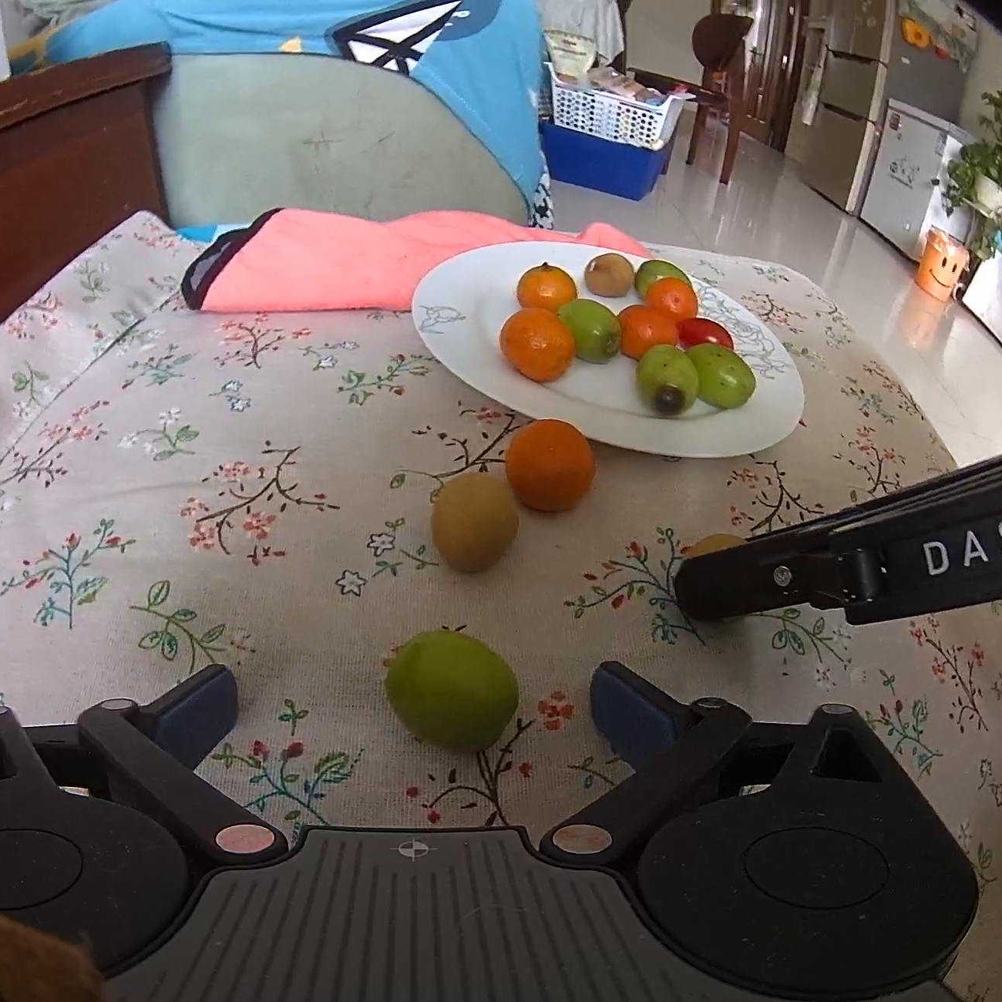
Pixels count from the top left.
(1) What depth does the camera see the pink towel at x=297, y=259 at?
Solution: Approx. 29.1 cm
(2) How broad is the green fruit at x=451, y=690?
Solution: Approx. 3.3 cm
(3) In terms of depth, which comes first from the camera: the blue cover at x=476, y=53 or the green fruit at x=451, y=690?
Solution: The green fruit
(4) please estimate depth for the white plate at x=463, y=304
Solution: Approx. 27.6 cm
